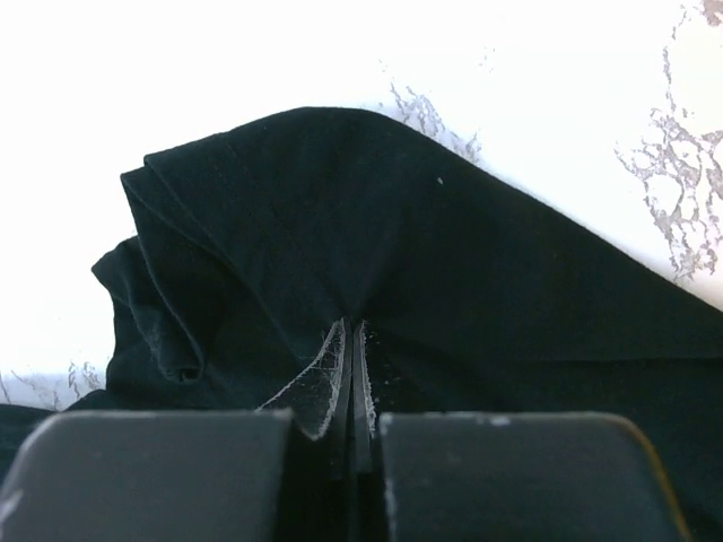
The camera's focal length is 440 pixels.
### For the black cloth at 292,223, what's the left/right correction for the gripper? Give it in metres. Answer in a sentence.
The horizontal offset in the image from the tool tip to the black cloth at 292,223 is 0.021 m left.

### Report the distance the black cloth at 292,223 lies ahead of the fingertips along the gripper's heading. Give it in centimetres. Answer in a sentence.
The black cloth at 292,223 lies ahead of the gripper tips, along the gripper axis, by 2.9 cm.

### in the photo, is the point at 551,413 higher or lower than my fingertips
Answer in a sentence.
The point at 551,413 is lower in the photo.

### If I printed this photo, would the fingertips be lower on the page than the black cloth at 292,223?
Yes.

